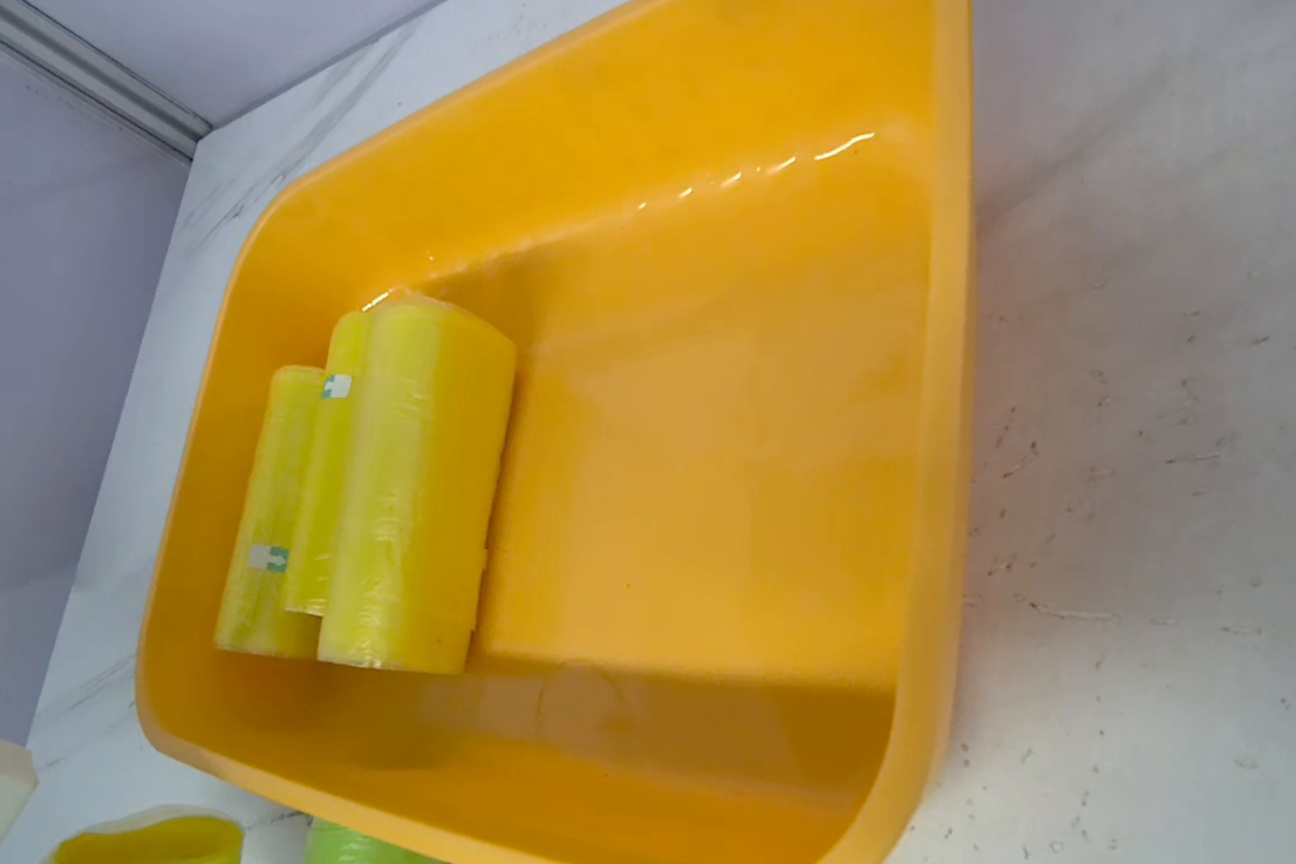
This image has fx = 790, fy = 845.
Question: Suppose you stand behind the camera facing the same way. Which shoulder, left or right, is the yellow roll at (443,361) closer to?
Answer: Left

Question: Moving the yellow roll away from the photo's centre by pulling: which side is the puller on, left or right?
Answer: Left

